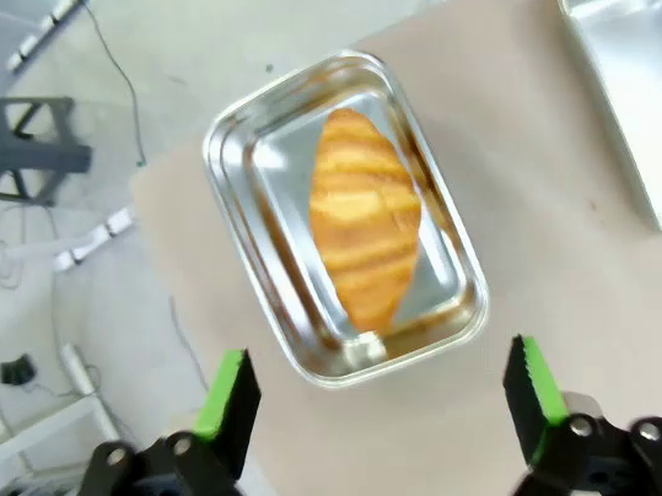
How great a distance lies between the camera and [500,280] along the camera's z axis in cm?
28.6

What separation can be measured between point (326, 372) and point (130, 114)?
139.4 centimetres

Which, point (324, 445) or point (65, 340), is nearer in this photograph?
point (324, 445)

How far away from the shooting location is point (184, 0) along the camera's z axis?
127.7cm

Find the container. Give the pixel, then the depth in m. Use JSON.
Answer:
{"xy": [241, 136], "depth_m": 0.285}

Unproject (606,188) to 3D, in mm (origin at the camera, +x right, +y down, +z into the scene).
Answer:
(184, -39, 258)

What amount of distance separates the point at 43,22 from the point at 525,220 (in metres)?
1.964

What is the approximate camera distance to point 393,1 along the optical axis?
1.110 metres

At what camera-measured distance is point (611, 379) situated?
0.272 meters

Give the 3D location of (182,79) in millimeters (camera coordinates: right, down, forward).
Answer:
(-480, -537, 1307)

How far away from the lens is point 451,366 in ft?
0.991

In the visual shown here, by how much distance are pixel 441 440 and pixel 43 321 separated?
5.848 feet

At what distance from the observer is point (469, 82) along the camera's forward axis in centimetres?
27.2

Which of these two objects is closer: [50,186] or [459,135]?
[459,135]

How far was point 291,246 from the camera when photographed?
1.026 feet

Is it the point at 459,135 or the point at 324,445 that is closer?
the point at 459,135

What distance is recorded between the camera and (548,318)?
28.0 centimetres

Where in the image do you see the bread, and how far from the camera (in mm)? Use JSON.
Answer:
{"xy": [362, 227], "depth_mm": 259}

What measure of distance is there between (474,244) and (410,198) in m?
0.062
